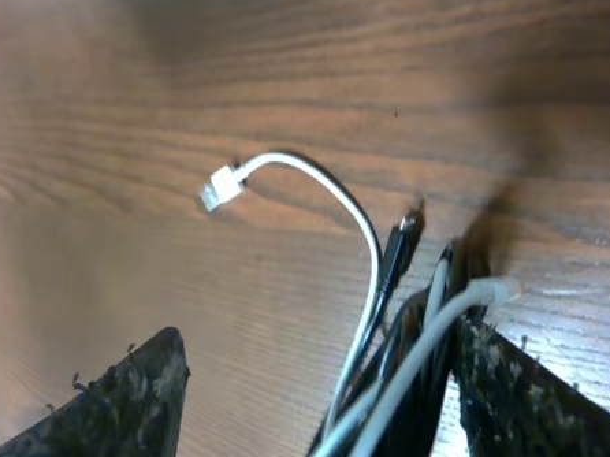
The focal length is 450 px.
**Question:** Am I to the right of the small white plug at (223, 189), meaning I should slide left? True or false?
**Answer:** True.

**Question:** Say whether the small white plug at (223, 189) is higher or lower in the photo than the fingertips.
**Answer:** Higher.

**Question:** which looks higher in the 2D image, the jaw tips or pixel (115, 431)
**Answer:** The jaw tips.

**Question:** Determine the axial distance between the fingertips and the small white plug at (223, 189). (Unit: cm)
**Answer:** About 15.1 cm.

